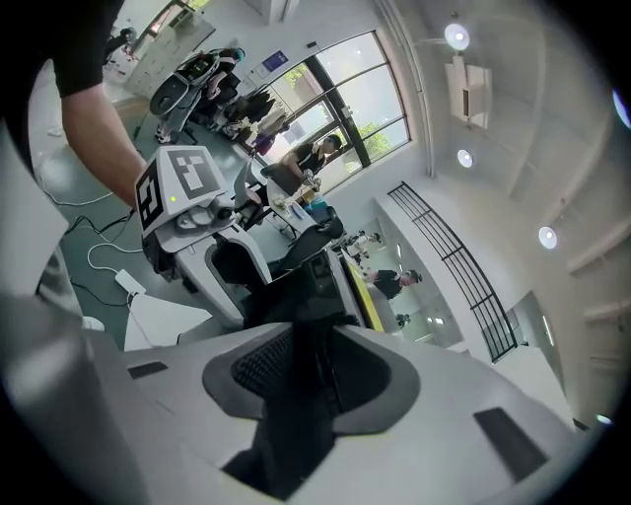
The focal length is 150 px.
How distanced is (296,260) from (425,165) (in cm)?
597.5

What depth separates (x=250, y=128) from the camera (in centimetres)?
273.1

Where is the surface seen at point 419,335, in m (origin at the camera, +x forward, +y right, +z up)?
(4.002, 3.551, -2.863)

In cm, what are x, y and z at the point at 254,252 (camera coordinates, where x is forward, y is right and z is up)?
(20.2, -8.4, -0.3)

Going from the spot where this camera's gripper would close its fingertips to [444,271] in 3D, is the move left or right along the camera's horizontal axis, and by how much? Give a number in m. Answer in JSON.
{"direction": "right", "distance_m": 3.392}

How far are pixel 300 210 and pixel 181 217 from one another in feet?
6.207

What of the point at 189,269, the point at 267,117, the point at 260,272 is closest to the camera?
the point at 189,269

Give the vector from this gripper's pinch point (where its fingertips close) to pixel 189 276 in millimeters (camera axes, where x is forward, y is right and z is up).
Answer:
(12, -113, 28)

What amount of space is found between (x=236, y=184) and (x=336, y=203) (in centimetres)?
407.7

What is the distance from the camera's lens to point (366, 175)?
4272mm

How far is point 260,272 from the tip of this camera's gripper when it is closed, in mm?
115

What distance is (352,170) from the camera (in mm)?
4382

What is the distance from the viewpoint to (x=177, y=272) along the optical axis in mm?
123

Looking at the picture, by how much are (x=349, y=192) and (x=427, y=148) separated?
3.093 m

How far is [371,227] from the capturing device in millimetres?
5845

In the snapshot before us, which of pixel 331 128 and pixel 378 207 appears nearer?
pixel 331 128

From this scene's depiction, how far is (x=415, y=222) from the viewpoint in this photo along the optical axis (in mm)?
4023

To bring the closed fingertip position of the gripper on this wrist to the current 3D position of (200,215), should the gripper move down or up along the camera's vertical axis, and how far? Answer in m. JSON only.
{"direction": "up", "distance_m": 0.092}

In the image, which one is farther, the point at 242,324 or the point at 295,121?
the point at 295,121

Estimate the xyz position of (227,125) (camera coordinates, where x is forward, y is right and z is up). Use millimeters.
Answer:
(2386, -1890, 2728)

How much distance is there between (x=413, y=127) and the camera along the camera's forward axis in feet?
10.489

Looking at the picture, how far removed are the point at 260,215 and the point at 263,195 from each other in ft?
0.921

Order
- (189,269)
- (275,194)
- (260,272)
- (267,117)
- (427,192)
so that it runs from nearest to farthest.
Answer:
(189,269)
(260,272)
(275,194)
(267,117)
(427,192)

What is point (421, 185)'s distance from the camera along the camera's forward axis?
14.010ft

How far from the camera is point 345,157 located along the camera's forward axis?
4.047m

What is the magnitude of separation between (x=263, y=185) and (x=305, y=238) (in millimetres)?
1050
